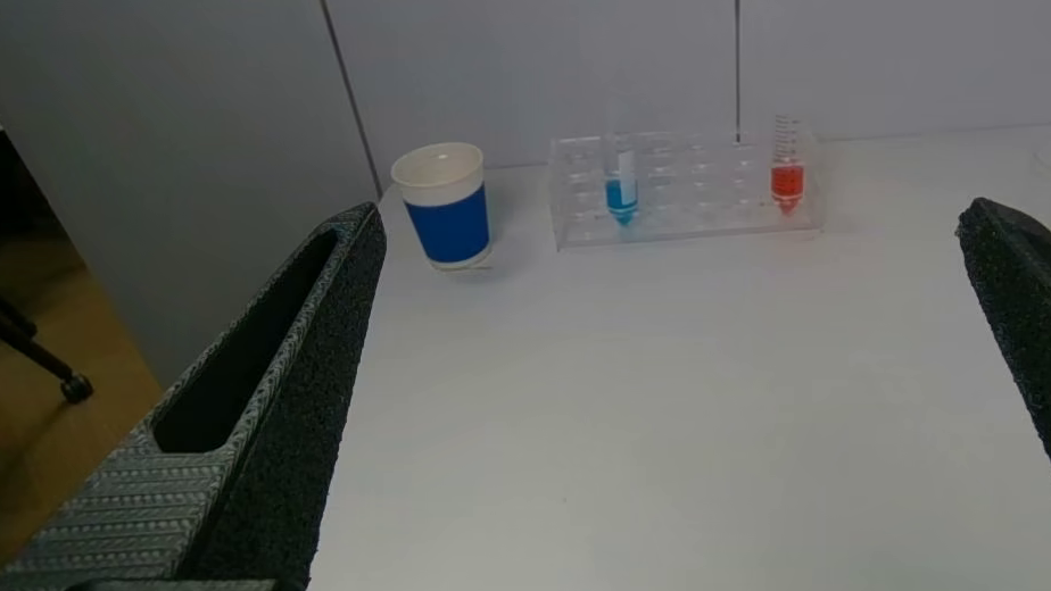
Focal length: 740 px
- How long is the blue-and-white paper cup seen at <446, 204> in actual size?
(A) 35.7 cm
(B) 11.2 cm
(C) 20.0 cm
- B
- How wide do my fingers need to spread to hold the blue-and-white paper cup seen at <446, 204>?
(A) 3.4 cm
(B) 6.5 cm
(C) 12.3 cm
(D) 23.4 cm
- B
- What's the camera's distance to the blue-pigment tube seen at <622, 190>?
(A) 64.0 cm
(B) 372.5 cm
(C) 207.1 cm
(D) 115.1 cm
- A
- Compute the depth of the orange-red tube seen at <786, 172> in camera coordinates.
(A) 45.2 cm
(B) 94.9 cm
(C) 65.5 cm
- C
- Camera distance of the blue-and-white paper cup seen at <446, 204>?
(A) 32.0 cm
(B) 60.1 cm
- B
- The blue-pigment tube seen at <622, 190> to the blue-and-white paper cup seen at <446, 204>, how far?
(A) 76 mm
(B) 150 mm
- B
